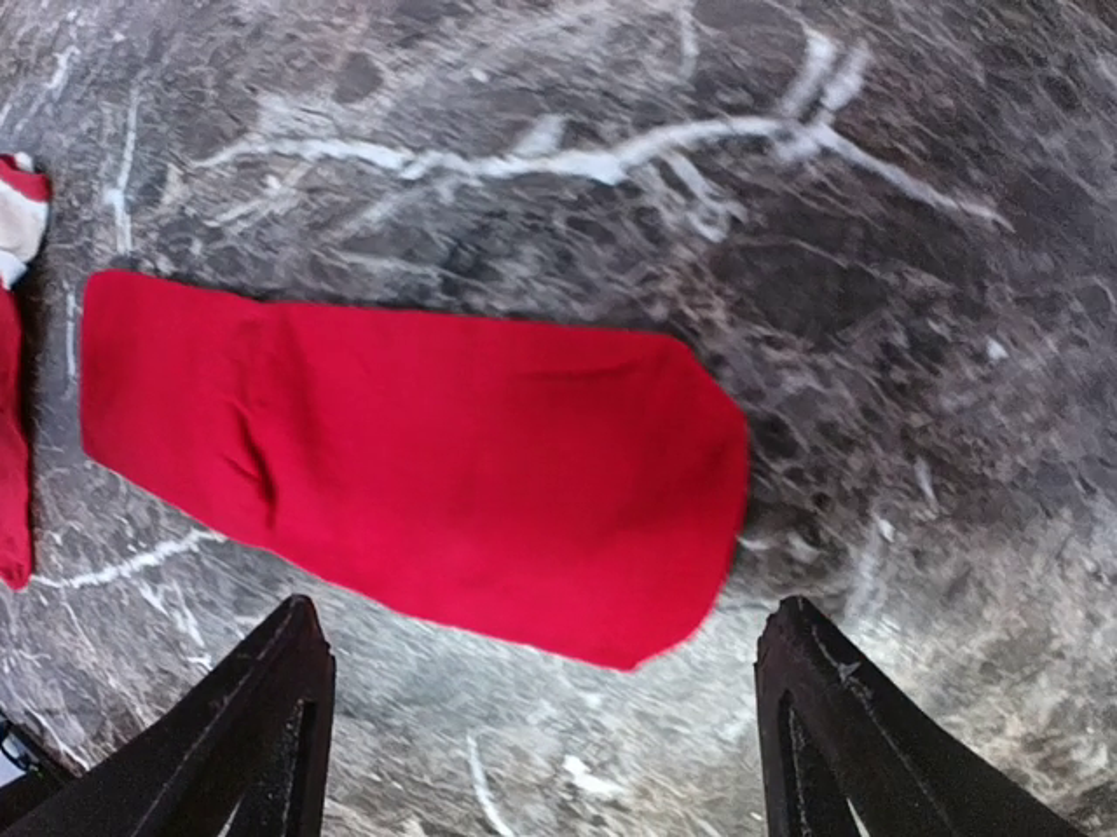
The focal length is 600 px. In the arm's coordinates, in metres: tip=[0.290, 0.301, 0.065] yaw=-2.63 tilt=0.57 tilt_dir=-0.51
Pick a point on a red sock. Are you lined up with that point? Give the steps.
Red sock: at (529, 483)
Where the gripper would land: (621, 533)
Gap right in the picture ≈ -0.021 m
Gap up in the picture ≈ 0.010 m
Picture right, in the arm's axes = (cos(yaw), sin(yaw)) = (cos(-2.63), sin(-2.63)) = (-0.872, -0.490)
Picture up, in the arm's axes = (-sin(yaw), cos(yaw)) = (0.490, -0.872)
Move = gap right · picture right + gap up · picture up = -0.021 · (-0.872, -0.490) + 0.010 · (0.490, -0.872) = (0.023, 0.002) m
Target = tip + move = (0.290, 0.301) + (0.023, 0.002) = (0.313, 0.303) m
Distance to move = √(0.023² + 0.002²) = 0.023 m
Lined up (within 0.02 m)? 0.023 ≥ 0.02, so no
